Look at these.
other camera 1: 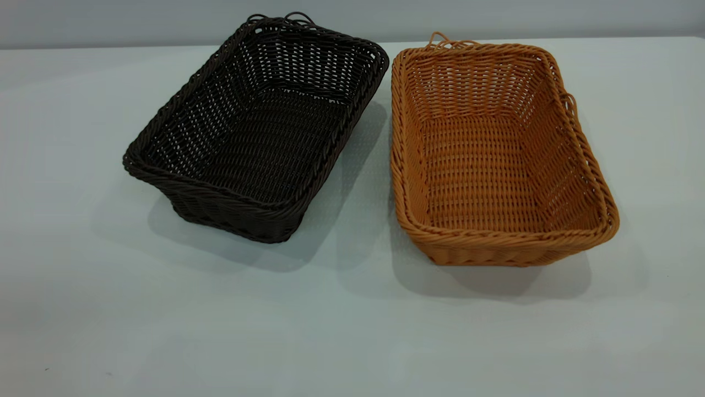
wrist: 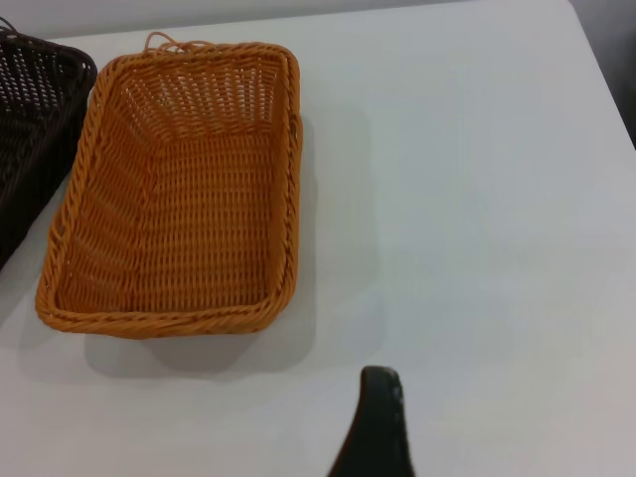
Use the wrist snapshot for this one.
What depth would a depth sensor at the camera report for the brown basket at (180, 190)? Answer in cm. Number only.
60.8
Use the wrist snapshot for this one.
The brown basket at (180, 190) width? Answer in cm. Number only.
20.3
